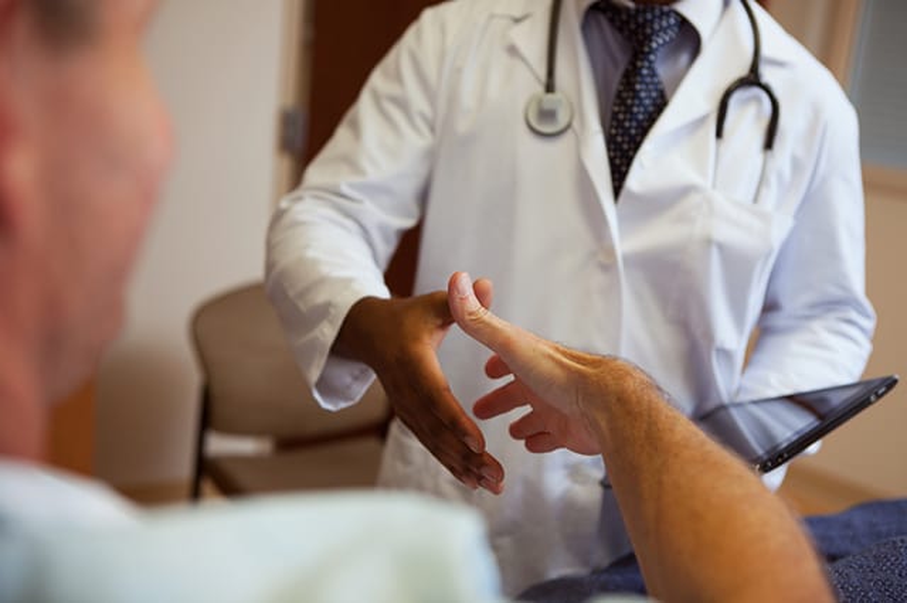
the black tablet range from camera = 1.87 m
